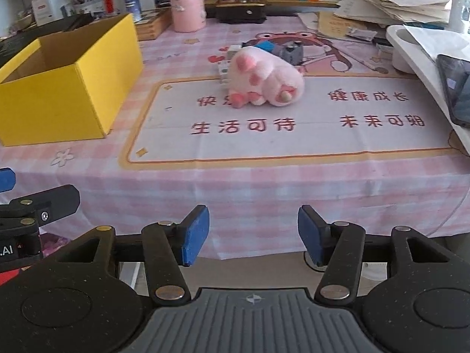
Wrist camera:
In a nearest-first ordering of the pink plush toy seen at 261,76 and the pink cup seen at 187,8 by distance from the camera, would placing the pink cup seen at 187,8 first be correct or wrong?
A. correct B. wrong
B
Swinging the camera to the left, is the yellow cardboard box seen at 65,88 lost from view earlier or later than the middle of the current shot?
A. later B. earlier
A
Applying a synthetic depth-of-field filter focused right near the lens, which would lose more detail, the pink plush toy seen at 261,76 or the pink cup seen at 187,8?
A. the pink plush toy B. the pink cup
B
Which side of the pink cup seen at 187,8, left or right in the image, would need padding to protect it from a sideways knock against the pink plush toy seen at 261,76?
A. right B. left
A
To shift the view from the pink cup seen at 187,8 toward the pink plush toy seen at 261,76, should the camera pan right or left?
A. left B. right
B
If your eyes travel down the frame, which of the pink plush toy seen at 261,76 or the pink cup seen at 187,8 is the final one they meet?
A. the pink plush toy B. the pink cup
A
